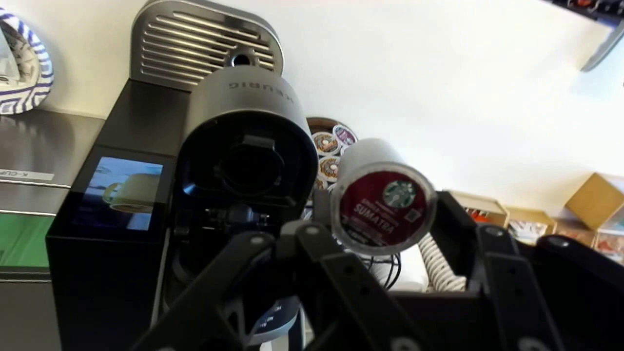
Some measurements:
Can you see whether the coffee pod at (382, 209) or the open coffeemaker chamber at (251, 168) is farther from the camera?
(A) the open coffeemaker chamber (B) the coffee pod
A

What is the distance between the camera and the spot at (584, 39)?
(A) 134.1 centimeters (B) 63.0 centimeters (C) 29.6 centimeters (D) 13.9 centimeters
B

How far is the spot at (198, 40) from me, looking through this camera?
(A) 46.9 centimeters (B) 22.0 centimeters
A

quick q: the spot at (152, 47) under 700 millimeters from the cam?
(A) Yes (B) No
A

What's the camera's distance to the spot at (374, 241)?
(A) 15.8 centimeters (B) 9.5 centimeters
A

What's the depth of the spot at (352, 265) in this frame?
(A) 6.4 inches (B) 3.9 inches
B

